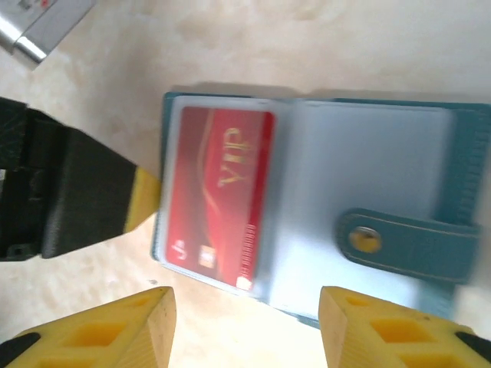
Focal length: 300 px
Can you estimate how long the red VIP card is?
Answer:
close to 85mm
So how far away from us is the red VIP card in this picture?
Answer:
Somewhere near 148mm.
